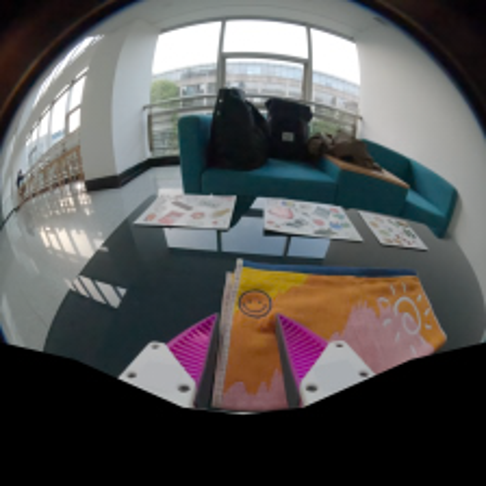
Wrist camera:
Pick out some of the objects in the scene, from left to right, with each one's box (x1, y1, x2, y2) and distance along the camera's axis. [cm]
1. white sticker sheet: [135, 195, 236, 230], 40.3 cm
2. teal sofa: [178, 115, 456, 236], 75.4 cm
3. black backpack: [208, 89, 269, 171], 70.2 cm
4. black backpack: [265, 98, 312, 161], 95.7 cm
5. white sticker sheet: [265, 197, 362, 241], 39.6 cm
6. white sticker sheet: [360, 210, 427, 250], 37.8 cm

